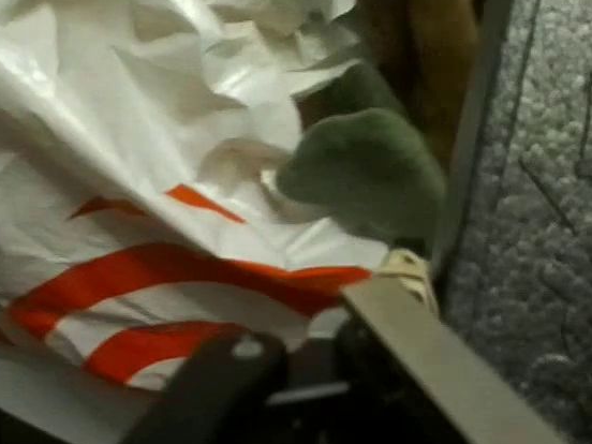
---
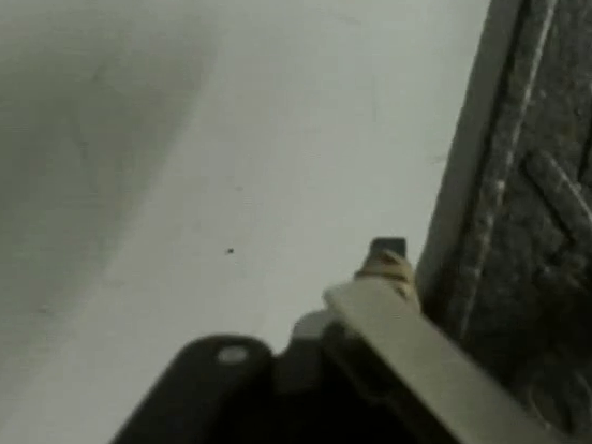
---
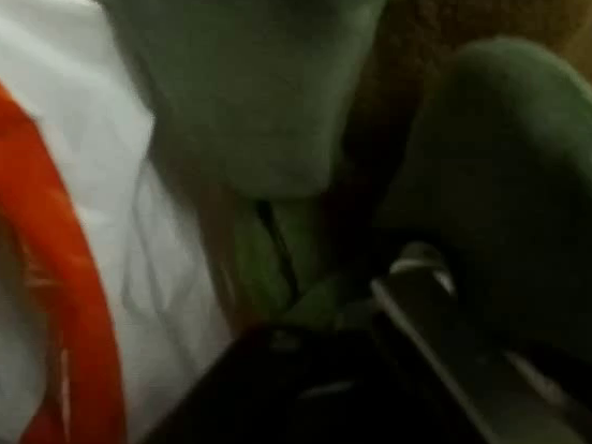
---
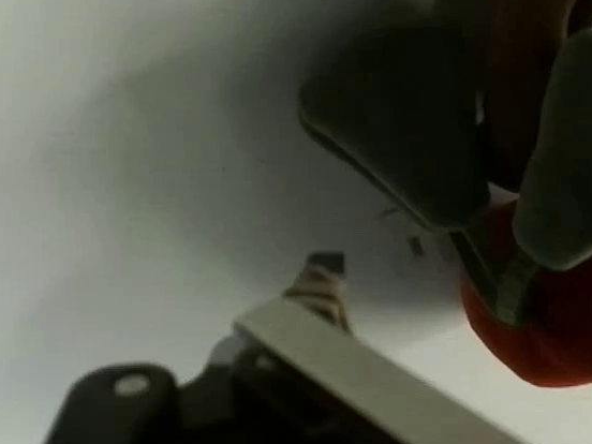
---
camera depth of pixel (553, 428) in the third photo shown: 87 mm
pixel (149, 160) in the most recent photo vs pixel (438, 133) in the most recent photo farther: pixel (149, 160) in the most recent photo
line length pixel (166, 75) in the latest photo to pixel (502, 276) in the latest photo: 148 mm
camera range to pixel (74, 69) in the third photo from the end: 239 mm
